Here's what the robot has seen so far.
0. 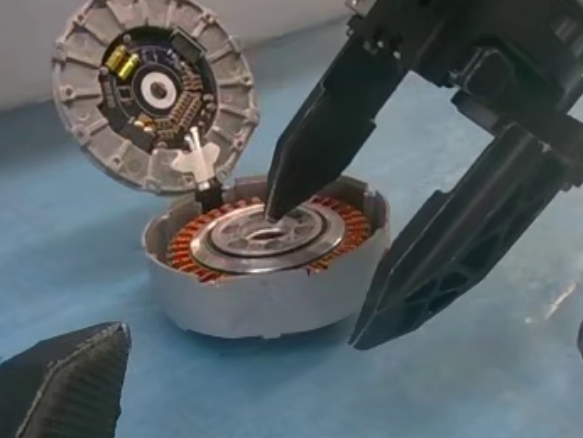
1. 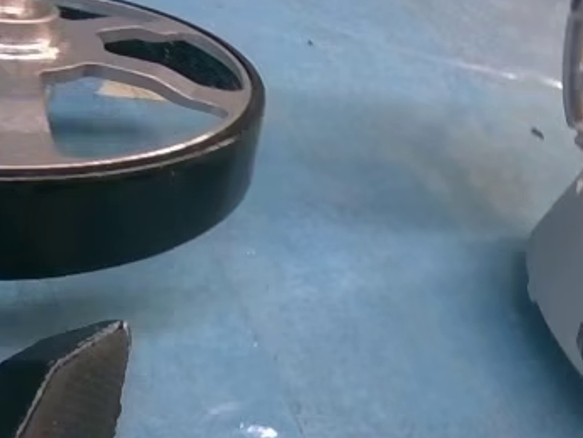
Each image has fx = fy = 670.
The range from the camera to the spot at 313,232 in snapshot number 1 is 17.3 cm.
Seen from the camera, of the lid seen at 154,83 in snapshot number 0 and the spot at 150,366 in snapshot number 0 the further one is the lid seen at 154,83 in snapshot number 0.
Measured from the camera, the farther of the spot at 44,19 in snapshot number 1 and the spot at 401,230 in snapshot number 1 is the spot at 401,230 in snapshot number 1.
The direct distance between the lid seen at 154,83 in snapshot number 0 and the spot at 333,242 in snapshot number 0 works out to 10.3 cm.
